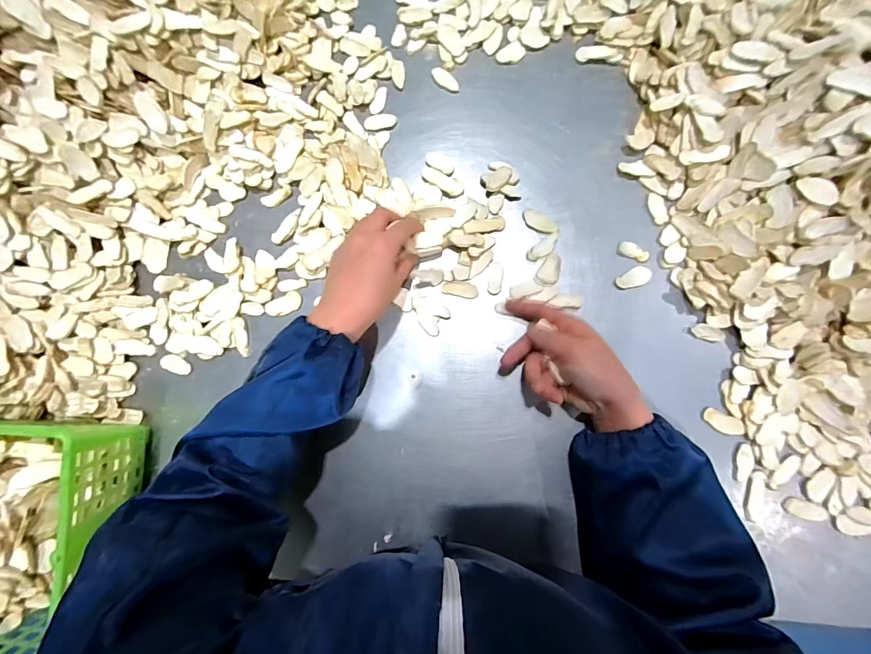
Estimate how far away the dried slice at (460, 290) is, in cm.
42.3
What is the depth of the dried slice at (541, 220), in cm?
43.0
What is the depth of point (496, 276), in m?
0.420
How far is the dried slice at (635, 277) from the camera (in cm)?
41.9
